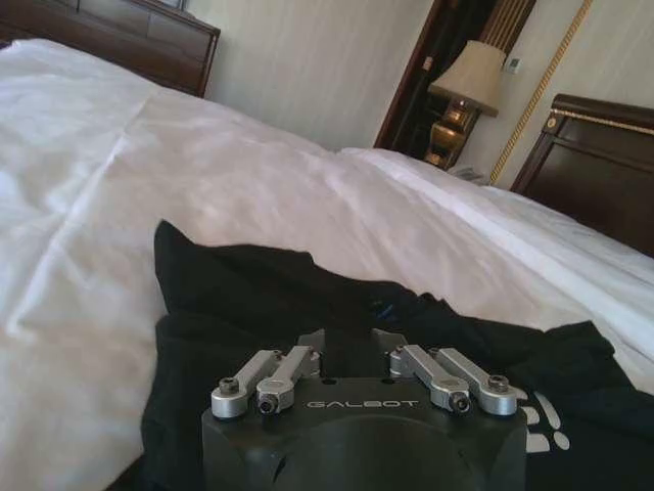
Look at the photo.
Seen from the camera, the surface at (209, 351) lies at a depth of 24.8 cm.
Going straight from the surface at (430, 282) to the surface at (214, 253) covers 31.3 cm.
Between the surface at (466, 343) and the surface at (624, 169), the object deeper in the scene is the surface at (624, 169).
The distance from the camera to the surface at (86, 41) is 229.4 cm.
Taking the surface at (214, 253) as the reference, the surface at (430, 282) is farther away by 19.2 cm.
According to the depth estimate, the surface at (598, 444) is 32.3 cm from the camera.
